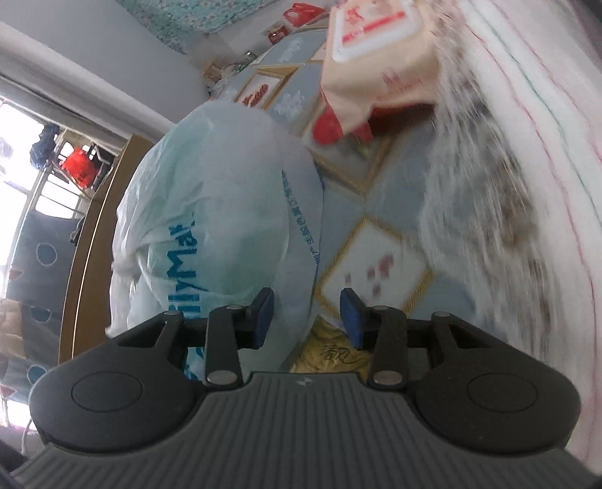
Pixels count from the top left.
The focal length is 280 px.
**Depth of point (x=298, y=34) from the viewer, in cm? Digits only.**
38.2

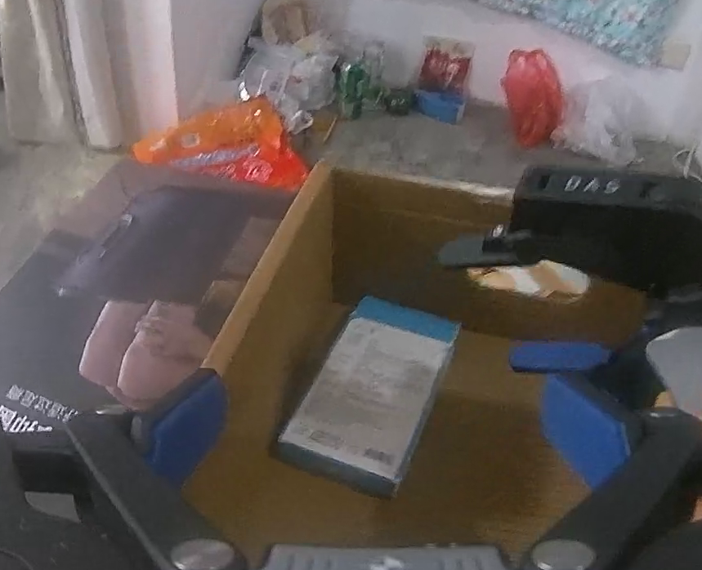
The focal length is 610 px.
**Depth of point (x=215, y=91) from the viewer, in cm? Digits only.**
155.9

